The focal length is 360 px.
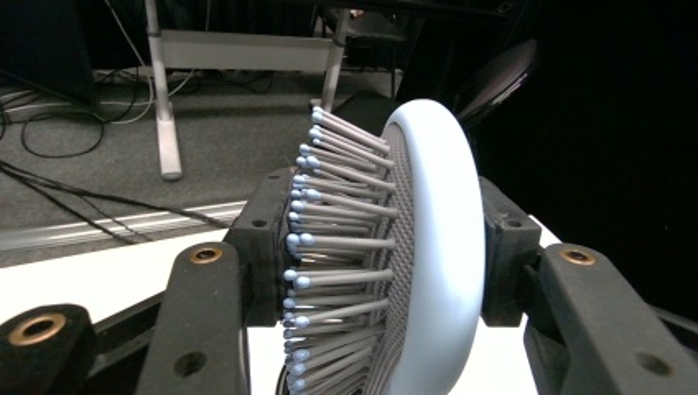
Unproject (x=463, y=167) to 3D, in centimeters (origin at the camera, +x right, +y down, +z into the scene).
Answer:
(2.6, -0.7, 8.1)

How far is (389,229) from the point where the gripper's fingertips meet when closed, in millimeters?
21

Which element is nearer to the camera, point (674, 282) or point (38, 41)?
point (674, 282)

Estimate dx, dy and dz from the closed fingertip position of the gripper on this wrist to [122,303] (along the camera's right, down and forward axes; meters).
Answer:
(-0.219, 0.091, 0.216)

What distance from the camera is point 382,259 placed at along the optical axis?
9.0 cm

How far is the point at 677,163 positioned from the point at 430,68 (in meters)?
0.787

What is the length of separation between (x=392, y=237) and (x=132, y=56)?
1782mm

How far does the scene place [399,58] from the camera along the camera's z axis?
2182 mm

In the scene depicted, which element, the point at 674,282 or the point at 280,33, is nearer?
the point at 674,282

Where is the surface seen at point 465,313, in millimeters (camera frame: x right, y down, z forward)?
(24, 24, 72)

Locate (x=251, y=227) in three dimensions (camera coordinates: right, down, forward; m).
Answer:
(-0.022, 0.007, 0.081)

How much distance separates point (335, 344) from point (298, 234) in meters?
0.029

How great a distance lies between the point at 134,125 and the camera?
144.0 centimetres

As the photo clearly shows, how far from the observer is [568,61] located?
40.21 inches

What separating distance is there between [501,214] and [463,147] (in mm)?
20

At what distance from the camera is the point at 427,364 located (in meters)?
0.076

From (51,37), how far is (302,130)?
93.3 centimetres

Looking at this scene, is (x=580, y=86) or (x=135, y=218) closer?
(x=580, y=86)

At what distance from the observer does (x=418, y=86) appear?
1382 mm

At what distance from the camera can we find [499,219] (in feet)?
0.282

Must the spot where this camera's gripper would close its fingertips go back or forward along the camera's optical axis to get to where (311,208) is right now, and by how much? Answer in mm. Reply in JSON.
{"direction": "back", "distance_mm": 22}

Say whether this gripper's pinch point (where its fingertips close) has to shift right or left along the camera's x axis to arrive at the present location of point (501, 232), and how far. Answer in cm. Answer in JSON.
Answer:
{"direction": "right", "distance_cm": 2.5}

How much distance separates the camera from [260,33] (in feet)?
5.148

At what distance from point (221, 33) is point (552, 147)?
125.0 cm

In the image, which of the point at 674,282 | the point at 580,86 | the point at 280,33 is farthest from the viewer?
the point at 280,33

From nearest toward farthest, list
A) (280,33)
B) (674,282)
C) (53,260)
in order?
(53,260)
(674,282)
(280,33)

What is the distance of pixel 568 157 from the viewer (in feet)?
3.500
